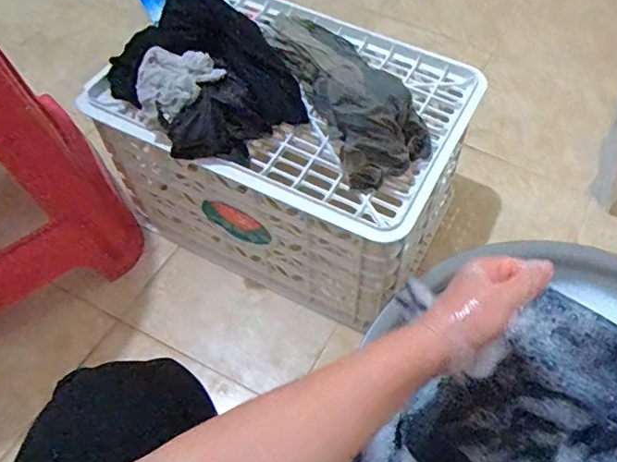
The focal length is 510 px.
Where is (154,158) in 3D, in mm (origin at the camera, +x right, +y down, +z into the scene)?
(-223, -107, 794)

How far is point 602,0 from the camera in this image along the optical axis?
4.322ft

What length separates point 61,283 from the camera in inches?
31.62

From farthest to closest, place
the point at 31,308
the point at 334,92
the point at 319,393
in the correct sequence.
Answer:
the point at 31,308 → the point at 334,92 → the point at 319,393

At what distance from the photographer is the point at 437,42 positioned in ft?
3.96

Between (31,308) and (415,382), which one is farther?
(31,308)

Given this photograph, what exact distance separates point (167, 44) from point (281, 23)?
168 millimetres

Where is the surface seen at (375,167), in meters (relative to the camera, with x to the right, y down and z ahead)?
(0.080, -0.074, 0.601)

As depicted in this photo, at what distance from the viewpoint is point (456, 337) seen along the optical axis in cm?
34.5

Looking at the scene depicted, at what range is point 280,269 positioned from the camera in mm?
801

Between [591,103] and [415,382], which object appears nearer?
[415,382]

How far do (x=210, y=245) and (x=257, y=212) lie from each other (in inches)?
8.31

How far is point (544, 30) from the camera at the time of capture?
124.3 cm

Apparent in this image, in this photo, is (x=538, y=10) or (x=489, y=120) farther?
(x=538, y=10)

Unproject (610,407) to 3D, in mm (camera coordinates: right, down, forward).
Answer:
(212, 124, 336)

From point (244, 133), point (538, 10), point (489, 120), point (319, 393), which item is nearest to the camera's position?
point (319, 393)

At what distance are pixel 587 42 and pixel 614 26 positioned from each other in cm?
11.9

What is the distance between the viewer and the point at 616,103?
105.7 cm

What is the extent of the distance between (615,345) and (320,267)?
1.488 feet

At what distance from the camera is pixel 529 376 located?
37.2cm

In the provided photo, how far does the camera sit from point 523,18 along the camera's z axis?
1266mm

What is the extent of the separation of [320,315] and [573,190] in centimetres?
55.1

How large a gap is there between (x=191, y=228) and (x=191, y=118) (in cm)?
29.4
